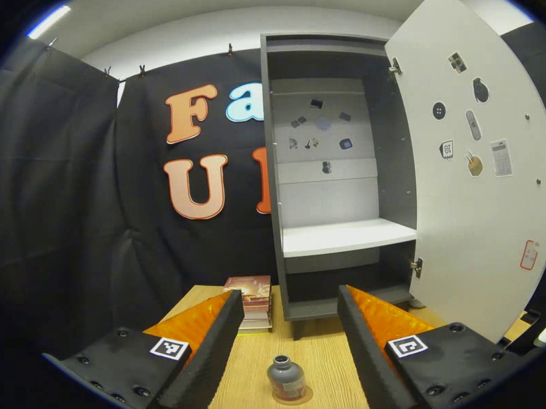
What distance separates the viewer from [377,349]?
0.068 metres

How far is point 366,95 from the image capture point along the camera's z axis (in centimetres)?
69.3

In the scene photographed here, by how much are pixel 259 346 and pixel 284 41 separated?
39.10 inches

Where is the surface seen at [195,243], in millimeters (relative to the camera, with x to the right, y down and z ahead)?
(-379, 217, 1000)

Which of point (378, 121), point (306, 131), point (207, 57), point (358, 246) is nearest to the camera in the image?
point (358, 246)

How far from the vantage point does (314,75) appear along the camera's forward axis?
0.672m

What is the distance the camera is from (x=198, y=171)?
0.954m

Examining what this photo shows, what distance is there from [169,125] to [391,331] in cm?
116.7

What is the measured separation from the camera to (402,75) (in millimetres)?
399

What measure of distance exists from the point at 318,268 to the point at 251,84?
3.319ft

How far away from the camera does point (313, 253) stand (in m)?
0.477

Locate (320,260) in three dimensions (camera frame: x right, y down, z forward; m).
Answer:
(0.171, 0.233, 0.757)

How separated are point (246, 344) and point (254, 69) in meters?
1.354

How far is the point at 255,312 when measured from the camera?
570 millimetres

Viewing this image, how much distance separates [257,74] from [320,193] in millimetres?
791

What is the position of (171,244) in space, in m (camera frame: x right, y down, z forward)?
(-0.524, 0.239, 1.022)

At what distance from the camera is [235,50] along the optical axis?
3.086ft

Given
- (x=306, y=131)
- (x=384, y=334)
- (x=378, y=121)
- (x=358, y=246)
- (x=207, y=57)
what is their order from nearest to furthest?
(x=384, y=334), (x=358, y=246), (x=378, y=121), (x=306, y=131), (x=207, y=57)

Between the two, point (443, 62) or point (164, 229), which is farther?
point (164, 229)

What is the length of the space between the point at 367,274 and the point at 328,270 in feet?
0.488

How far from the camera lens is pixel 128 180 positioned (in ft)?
3.025

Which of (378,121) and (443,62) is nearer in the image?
(443,62)

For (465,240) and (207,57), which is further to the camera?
(207,57)
